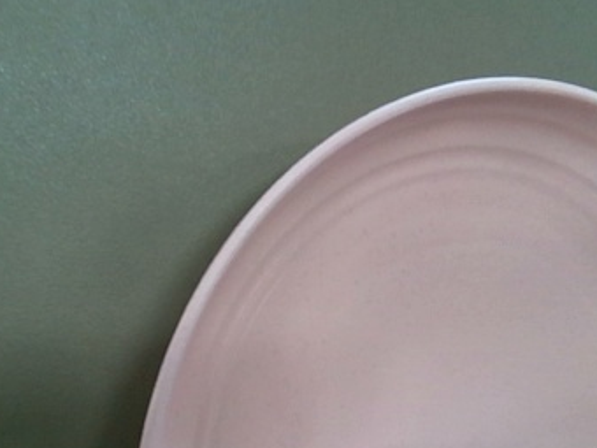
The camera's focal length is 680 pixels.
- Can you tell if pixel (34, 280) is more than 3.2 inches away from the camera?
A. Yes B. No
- A.
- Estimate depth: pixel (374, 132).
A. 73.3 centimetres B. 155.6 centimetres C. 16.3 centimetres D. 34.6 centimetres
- C.
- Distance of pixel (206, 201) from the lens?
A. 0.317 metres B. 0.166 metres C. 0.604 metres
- B.
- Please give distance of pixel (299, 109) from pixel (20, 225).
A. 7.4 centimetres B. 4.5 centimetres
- A.
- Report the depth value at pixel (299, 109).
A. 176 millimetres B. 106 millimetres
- A.
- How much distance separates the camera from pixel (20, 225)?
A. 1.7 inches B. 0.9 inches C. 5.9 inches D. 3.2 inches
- C.
